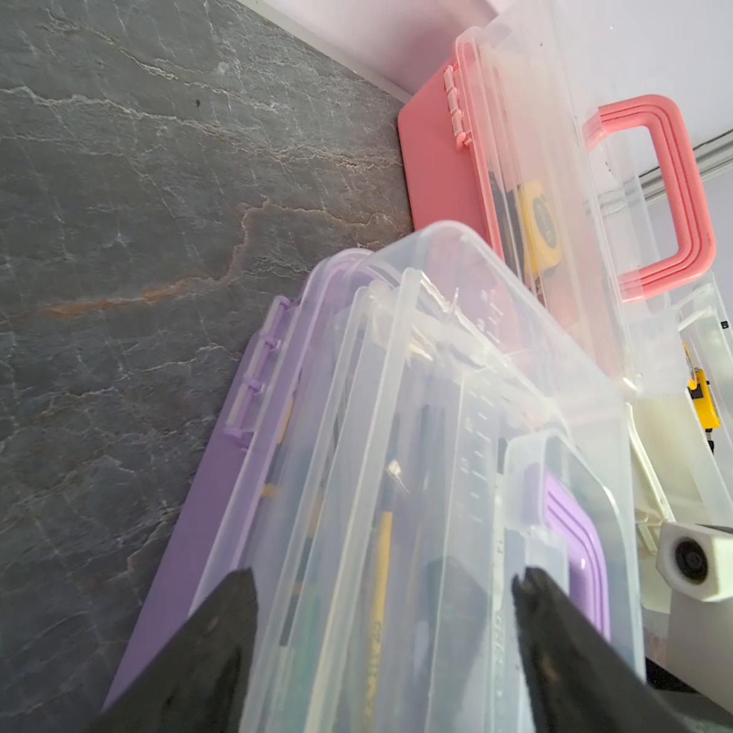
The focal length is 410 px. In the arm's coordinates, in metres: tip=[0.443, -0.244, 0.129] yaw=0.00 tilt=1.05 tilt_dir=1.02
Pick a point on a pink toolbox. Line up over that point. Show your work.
Pink toolbox: at (426, 176)
Spot straight below the gripper: (196, 564)
Offset right in the image ≈ 0.115 m
Offset up in the image ≈ 0.239 m
Image right, in the arm's axes = (cos(yaw), sin(yaw)) = (cos(0.00), sin(0.00)) = (1.000, 0.000)
Image up, in the arm's axes = (-sin(yaw), cos(yaw)) = (0.000, 1.000)
Move = offset right × image right + offset up × image up = 0.115 × (1.000, 0.000) + 0.239 × (0.000, 1.000) = (0.115, 0.239) m
Target = tip + move = (0.443, -0.244) + (0.115, 0.239) = (0.558, -0.005) m
Length of the move = √(0.115² + 0.239²) = 0.265 m
Lined up already (within 0.02 m)? 0.265 ≥ 0.02, so no
